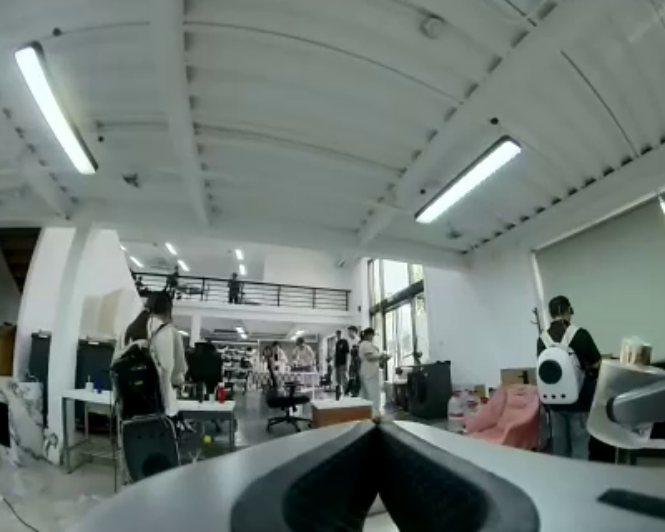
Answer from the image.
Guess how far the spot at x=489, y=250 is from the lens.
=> Estimated at 345 centimetres.
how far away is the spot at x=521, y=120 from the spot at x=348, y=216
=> It's about 212 centimetres.
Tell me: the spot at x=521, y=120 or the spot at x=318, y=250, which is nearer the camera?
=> The spot at x=521, y=120 is closest.
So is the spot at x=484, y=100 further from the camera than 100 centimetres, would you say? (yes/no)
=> yes
